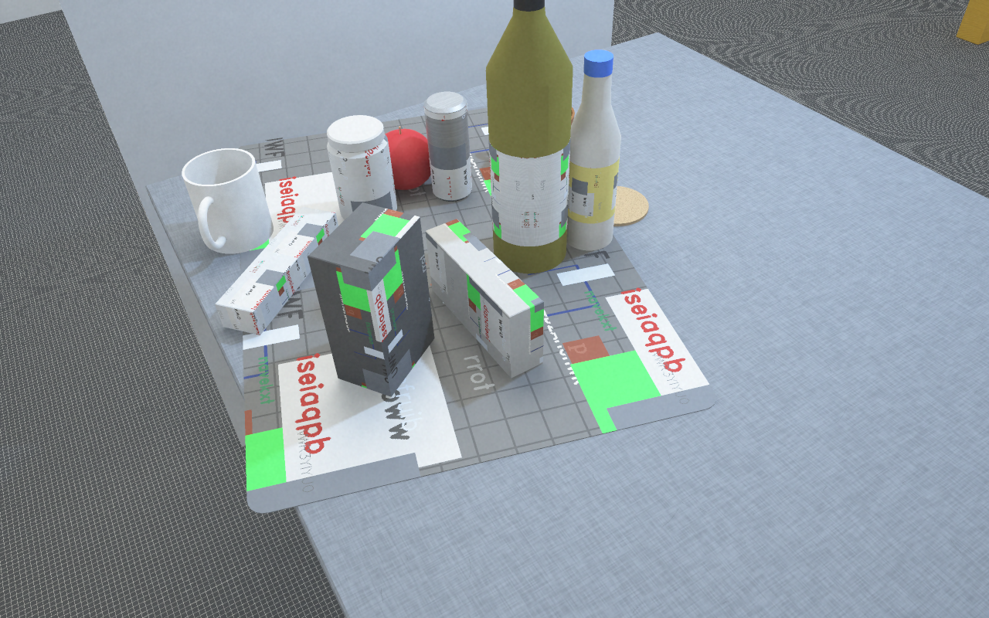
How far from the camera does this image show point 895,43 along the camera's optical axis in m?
3.050

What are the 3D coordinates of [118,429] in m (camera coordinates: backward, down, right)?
(-1.702, 0.268, -0.838)

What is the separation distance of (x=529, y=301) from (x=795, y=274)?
34.8 centimetres

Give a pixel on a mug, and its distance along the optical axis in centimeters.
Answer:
[228,202], 89.5 centimeters

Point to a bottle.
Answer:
(593,158)

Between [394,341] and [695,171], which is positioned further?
[695,171]

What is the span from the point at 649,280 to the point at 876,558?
1.237 ft

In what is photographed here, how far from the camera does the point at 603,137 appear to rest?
0.826m

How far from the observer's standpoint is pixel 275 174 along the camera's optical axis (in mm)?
1077

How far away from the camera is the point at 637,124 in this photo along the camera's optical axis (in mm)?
1148

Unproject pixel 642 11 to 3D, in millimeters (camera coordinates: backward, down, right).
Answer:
(-3386, -1321, 656)

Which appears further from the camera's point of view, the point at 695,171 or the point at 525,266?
the point at 695,171

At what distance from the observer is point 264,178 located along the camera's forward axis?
3.510ft

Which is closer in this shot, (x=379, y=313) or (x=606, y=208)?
(x=379, y=313)

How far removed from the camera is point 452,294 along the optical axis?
82.5 cm

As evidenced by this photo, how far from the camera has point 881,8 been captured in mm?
3315

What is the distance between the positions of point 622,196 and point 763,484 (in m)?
0.451

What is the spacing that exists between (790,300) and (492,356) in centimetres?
33.8

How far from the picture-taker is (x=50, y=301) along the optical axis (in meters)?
2.038
